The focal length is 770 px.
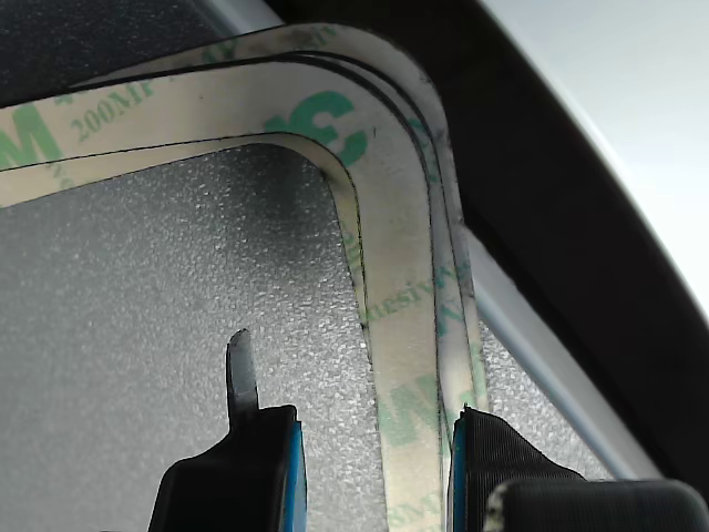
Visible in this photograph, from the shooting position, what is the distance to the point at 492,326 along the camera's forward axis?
15.9 centimetres

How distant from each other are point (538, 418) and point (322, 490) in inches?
2.05

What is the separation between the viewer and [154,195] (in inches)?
5.53

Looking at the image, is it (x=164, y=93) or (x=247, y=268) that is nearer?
(x=164, y=93)

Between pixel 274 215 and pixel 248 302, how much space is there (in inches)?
0.76

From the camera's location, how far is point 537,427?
166mm

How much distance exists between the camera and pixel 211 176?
0.455 feet

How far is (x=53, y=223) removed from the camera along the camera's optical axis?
144 mm

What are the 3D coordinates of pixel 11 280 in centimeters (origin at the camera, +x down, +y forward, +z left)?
(-0.1, 15.0, 7.8)

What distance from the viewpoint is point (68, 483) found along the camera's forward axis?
0.576 feet

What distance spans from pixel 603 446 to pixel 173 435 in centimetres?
10.2

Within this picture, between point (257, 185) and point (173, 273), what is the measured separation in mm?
26

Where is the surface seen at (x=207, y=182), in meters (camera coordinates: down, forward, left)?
(-0.019, 0.139, 0.030)

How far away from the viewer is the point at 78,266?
14.8cm

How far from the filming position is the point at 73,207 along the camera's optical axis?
0.14 metres

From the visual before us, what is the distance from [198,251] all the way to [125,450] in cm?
5.7

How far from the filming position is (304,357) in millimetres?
155

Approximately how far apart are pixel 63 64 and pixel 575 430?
136 mm

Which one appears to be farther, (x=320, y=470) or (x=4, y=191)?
(x=320, y=470)

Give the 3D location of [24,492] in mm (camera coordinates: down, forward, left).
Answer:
(57, 179, 93)

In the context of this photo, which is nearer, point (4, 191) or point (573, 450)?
point (4, 191)
